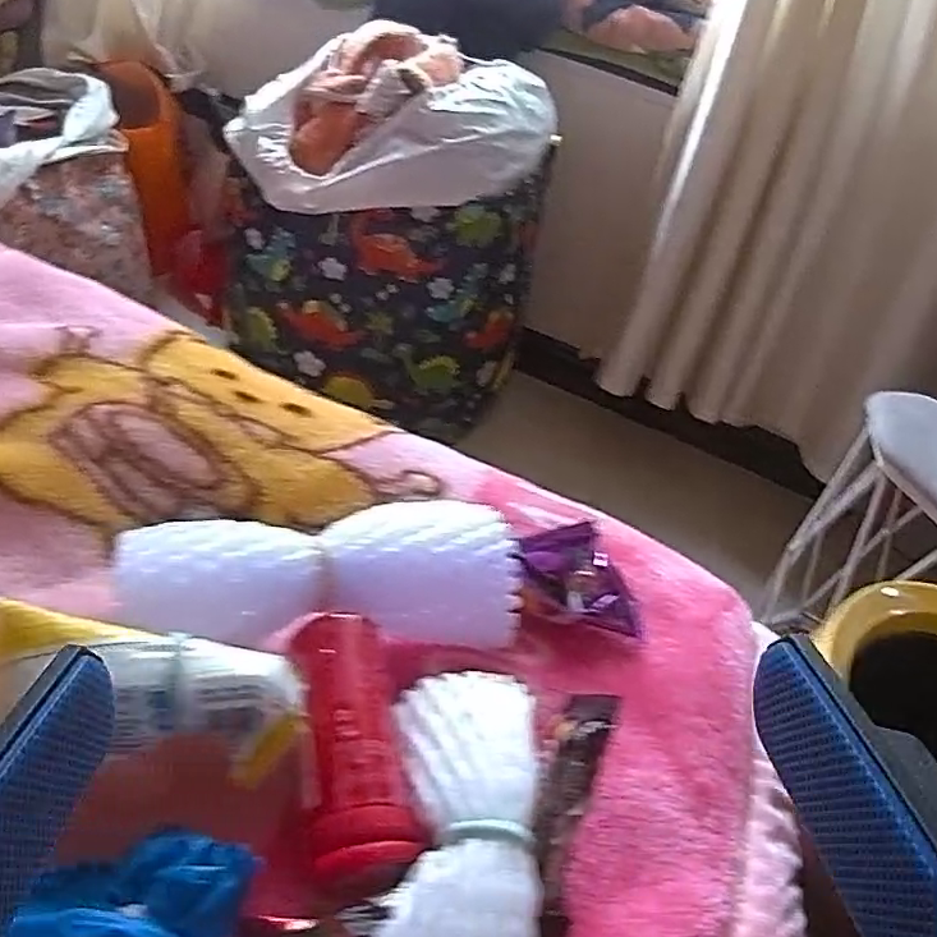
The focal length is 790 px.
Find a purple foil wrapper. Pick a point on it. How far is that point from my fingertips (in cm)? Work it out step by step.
Where the fingertips would meet: at (422, 647), depth: about 13.1 cm
Purple foil wrapper: at (573, 582), depth: about 32.5 cm
Ahead = object depth - fingertip depth = 32.5 - 13.1 = 19.4 cm
Right of the fingertips: about 6.3 cm
Down from the fingertips: about 2.4 cm
Distance = sqrt(ahead^2 + right^2 + down^2) = sqrt(19.4^2 + 6.3^2 + 2.4^2) = 20.5 cm
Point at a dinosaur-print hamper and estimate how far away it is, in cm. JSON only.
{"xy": [400, 294], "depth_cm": 116.0}
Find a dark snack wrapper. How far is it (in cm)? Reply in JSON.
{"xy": [579, 779], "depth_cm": 21.7}
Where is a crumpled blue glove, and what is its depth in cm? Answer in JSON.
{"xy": [157, 931], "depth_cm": 14.6}
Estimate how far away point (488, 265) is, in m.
1.180
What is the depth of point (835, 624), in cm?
32.2
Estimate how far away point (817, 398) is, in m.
1.350
